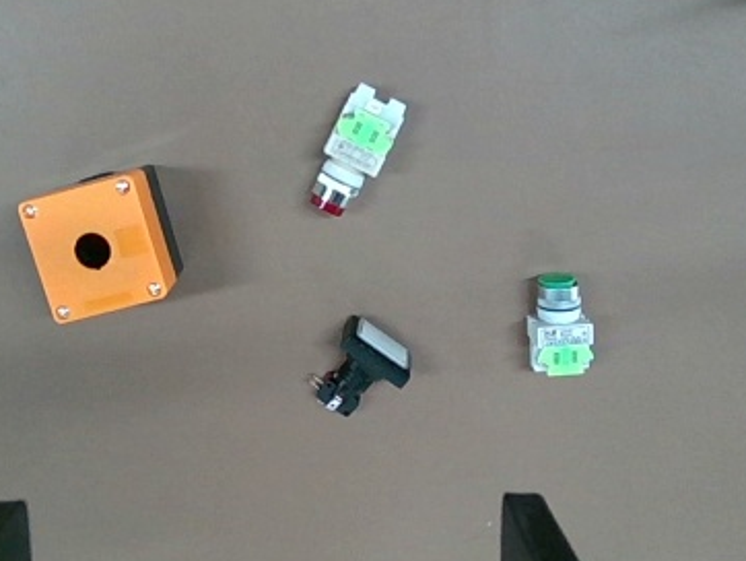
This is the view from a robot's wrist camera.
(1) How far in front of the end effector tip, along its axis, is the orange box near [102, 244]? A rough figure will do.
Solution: Looks like 0.32 metres.
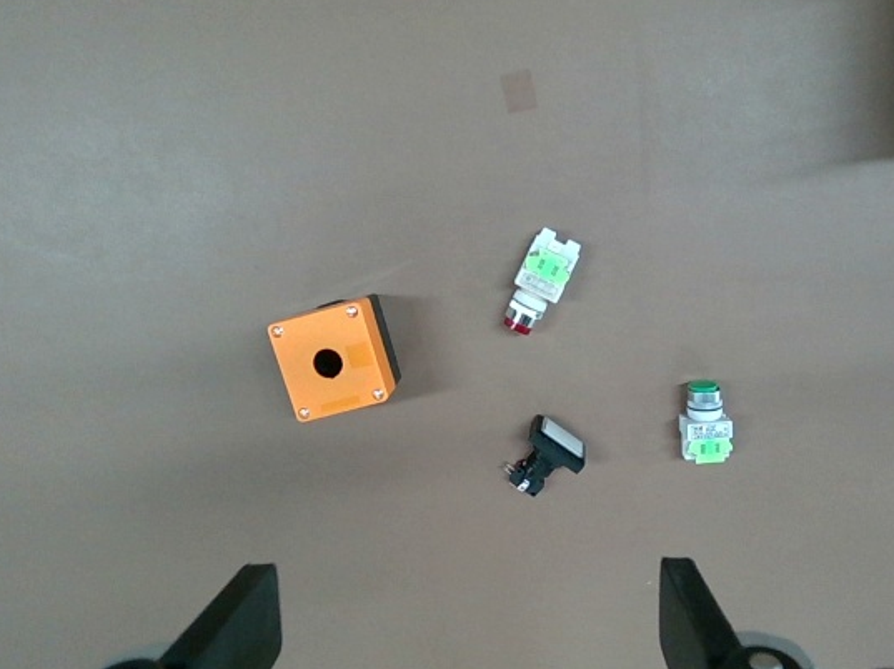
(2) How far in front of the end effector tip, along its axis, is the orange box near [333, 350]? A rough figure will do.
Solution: Looks like 0.31 metres.
